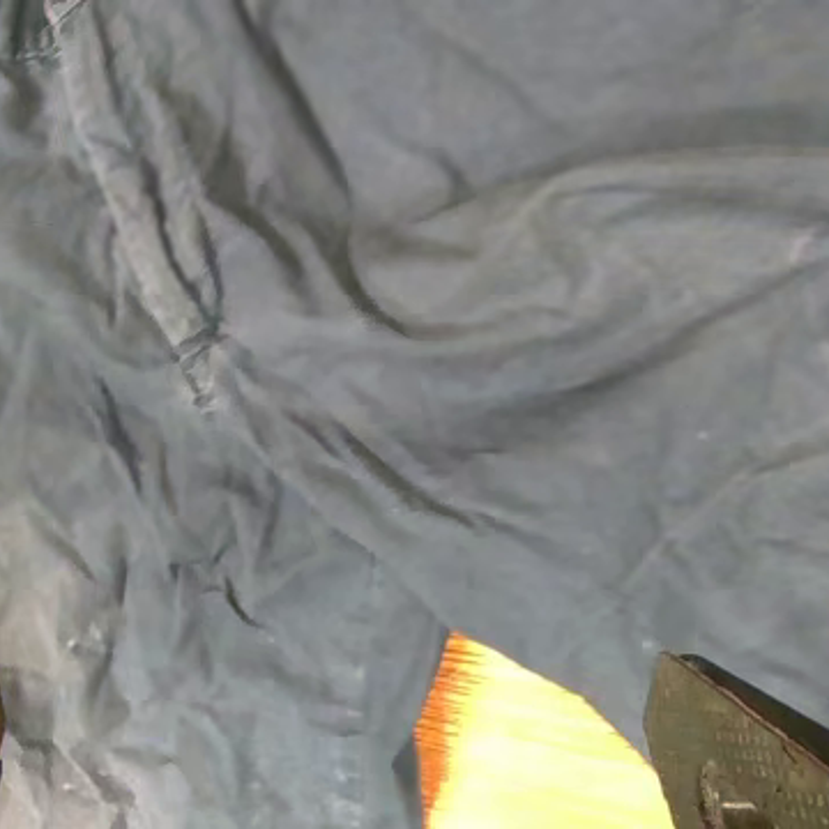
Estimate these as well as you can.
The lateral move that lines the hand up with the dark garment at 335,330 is 0.3 centimetres left.
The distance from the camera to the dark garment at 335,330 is 26.0 centimetres.
